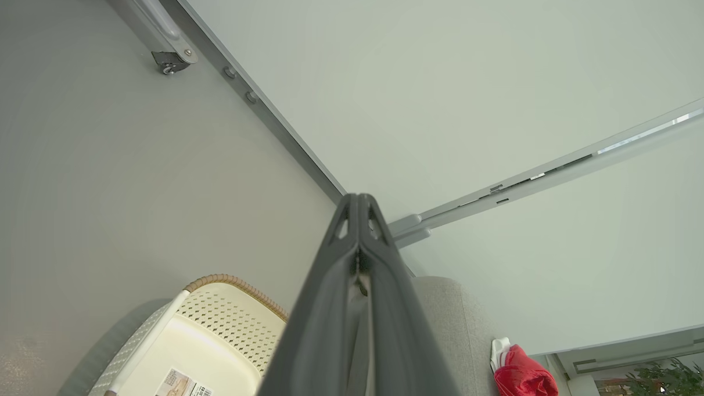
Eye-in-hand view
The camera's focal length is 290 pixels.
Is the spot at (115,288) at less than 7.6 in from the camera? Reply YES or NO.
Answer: NO
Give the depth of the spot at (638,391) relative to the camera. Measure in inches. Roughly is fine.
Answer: ~141 in
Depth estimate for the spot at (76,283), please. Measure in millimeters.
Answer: ~378 mm
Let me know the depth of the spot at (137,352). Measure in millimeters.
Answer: ~274 mm
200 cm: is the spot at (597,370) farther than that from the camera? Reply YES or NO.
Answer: YES
